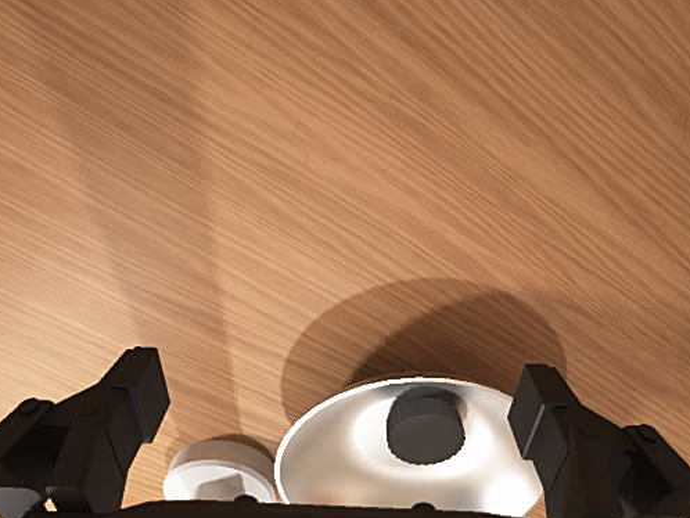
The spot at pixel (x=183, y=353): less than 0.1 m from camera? No
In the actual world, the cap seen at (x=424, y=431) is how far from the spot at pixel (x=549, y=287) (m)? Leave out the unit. 0.131
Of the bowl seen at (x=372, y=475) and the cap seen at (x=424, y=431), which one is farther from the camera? bowl
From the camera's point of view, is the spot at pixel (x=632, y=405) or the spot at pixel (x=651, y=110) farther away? spot at pixel (x=632, y=405)
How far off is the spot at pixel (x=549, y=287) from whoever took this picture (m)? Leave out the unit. 0.268
